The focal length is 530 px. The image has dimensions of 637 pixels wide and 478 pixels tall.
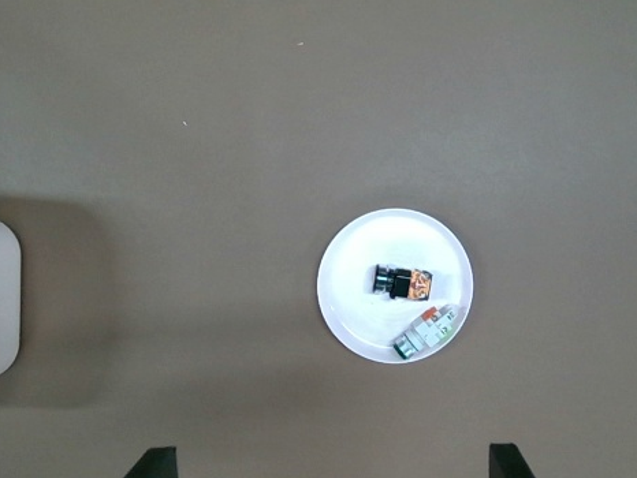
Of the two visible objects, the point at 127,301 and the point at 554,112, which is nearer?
the point at 554,112

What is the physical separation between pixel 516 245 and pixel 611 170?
5.81 inches

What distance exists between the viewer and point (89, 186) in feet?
2.211

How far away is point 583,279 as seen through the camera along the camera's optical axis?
620 millimetres

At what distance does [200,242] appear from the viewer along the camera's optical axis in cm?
66.3

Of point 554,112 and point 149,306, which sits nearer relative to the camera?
point 554,112

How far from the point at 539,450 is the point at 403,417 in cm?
17.6

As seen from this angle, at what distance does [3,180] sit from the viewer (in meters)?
0.683

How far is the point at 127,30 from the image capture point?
666 mm

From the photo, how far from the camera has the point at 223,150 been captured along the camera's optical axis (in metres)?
0.658

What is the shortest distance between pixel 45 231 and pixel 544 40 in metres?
0.649

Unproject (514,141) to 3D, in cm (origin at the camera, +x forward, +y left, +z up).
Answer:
(62.5, -23.7, 11.8)

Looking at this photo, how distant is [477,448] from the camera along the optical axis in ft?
2.084

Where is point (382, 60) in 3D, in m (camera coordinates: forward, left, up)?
(0.638, -0.077, 0.213)

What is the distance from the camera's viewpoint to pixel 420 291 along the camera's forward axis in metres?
0.614

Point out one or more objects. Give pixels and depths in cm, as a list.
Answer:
- switch [399,282]: 61.5 cm

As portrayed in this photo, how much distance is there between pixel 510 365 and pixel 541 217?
18.6 cm
